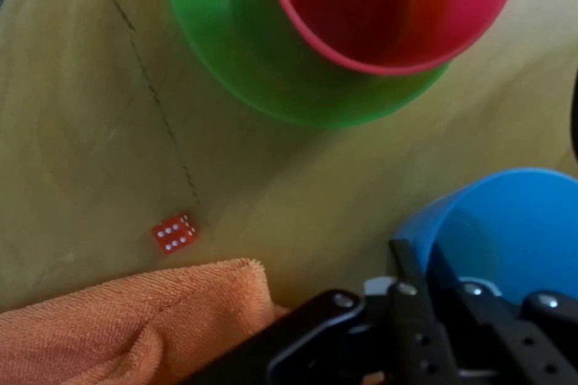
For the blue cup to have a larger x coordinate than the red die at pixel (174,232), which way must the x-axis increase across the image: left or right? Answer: right
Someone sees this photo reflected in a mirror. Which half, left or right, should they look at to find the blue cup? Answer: left
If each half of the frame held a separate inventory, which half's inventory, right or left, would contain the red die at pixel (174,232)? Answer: left
